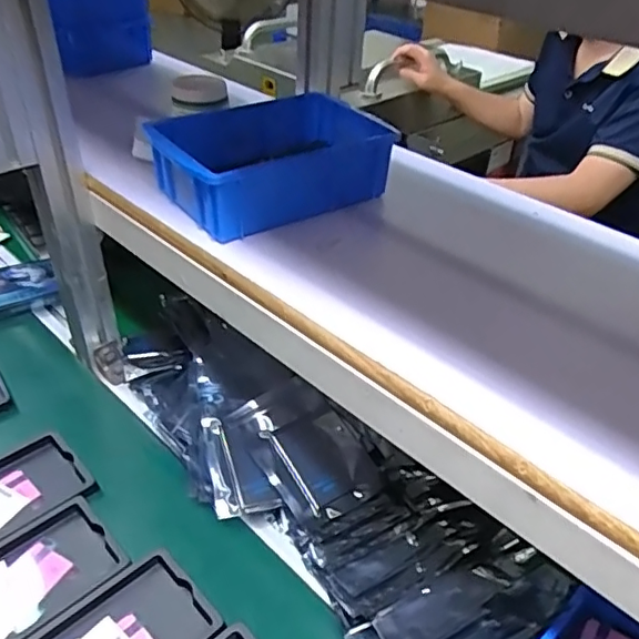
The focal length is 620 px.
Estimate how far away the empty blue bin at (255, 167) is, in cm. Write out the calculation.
Opposite edges: (156, 180), (399, 137)
True size ≈ 22.6 cm
Apparent size = √((399 − 156)² + (180 − 137)²) = 247 px
Distance = focal length × true size / apparent size = 620 × 22.6 / 247 = 56.7 cm
